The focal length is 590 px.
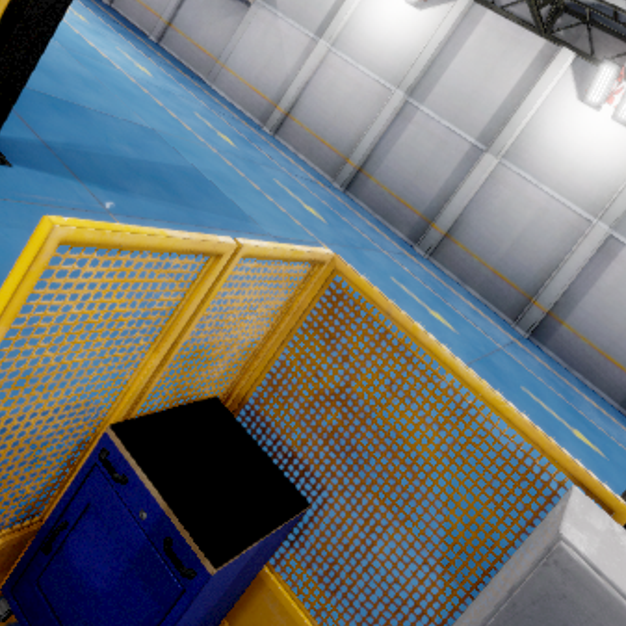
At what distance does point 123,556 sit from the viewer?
290 cm

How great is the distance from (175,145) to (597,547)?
39.2 feet

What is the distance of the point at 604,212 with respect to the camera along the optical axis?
17022 mm

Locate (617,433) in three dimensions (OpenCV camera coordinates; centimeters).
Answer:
(740, 279, 1495)

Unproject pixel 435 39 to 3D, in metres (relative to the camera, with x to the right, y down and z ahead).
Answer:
(4.23, -9.45, 19.05)

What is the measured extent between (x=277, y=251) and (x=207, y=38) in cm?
2454

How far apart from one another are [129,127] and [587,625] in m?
11.6

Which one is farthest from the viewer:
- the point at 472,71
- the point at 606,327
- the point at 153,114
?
the point at 472,71

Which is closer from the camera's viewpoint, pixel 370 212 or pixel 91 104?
pixel 91 104

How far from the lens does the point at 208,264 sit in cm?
267

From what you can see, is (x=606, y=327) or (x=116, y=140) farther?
(x=606, y=327)

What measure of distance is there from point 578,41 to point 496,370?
11.4m

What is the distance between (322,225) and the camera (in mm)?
14695

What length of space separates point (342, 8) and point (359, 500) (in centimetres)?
2113

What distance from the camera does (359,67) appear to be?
67.8ft

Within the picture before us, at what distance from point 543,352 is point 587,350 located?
1250mm

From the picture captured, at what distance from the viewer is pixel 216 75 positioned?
2370cm

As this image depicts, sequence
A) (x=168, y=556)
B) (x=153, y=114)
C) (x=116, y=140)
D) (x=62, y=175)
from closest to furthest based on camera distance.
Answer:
(x=168, y=556) < (x=62, y=175) < (x=116, y=140) < (x=153, y=114)

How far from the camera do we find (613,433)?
14.7 meters

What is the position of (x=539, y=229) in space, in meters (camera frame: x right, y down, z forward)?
(7.07, -2.69, 18.14)

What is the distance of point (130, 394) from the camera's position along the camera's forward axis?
115 inches

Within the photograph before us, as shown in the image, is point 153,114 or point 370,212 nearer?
point 153,114

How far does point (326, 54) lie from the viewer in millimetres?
21286
